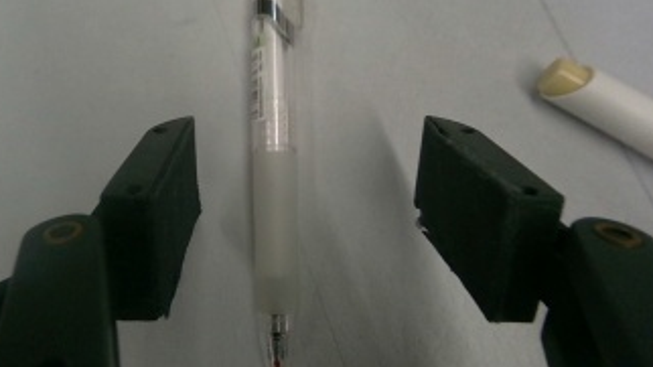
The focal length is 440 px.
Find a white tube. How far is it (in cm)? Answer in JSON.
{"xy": [621, 116], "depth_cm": 11.2}
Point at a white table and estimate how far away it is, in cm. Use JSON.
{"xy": [23, 15], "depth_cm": 13.3}
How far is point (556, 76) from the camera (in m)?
0.115
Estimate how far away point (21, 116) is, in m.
0.126
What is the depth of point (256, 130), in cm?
12.1
